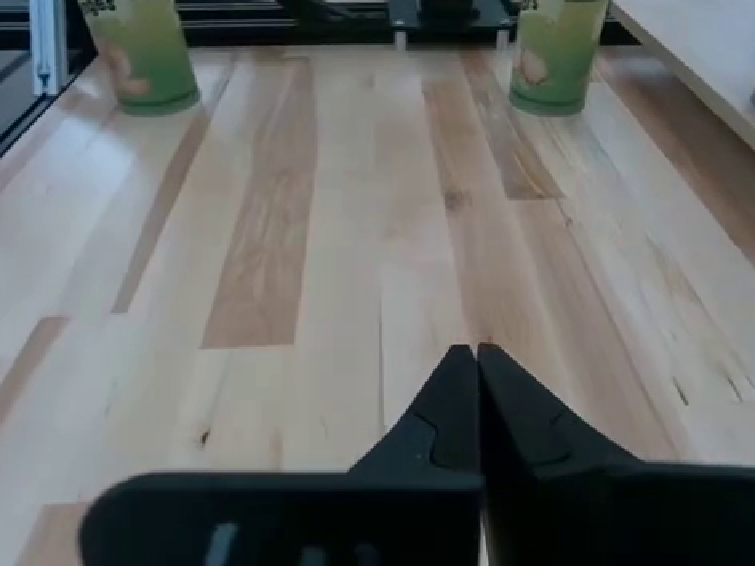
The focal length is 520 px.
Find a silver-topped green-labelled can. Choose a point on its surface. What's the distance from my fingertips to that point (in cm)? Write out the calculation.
Where the fingertips would meet: at (465, 370), depth: about 10.9 cm
Silver-topped green-labelled can: at (133, 23), depth: about 38.1 cm
Ahead = object depth - fingertip depth = 38.1 - 10.9 = 27.2 cm
Right of the fingertips: about -21.9 cm
Down from the fingertips: about -21.0 cm
Total distance = sqrt(ahead^2 + right^2 + down^2) = sqrt(27.2^2 + (-21.9)^2 + (-21.0)^2) = 40.7 cm
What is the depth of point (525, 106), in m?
0.445
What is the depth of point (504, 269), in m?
0.303
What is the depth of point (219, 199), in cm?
35.0
